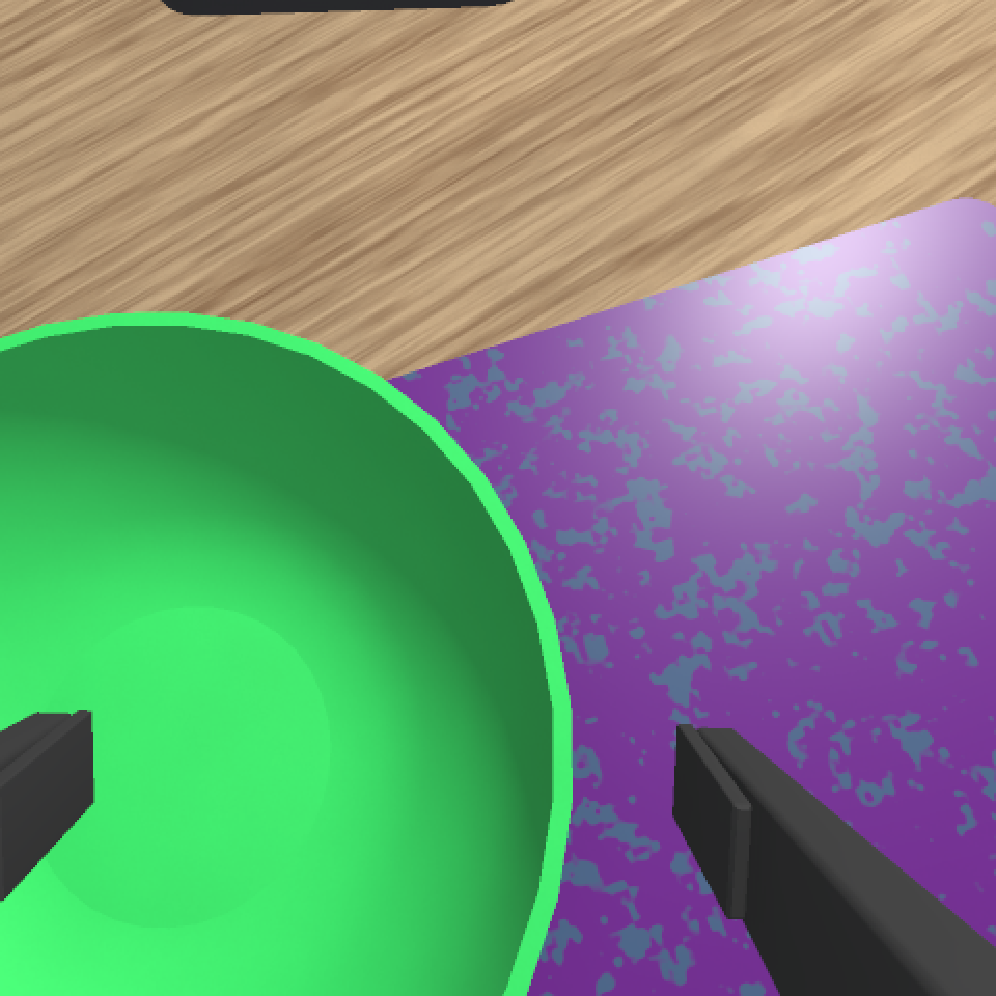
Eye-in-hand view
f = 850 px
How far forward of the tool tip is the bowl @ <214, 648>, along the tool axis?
2.5 in
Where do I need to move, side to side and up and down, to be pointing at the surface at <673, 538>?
Right 2.4 in; up 0.9 in
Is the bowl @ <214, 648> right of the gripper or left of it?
Left
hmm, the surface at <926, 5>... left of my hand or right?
Right
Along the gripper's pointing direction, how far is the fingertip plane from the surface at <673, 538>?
2.8 in
